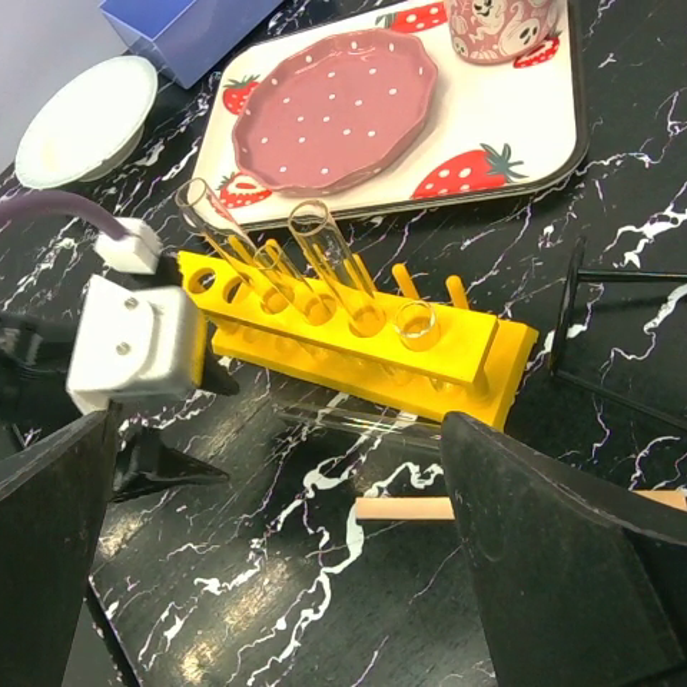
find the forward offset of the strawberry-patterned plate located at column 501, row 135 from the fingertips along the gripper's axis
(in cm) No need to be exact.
Around 33 centimetres.

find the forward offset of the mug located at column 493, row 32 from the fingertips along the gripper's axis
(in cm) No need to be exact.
Around 40 centimetres.

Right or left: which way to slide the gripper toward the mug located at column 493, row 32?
Right.

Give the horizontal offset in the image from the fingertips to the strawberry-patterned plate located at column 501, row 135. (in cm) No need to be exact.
Right by 18 centimetres.

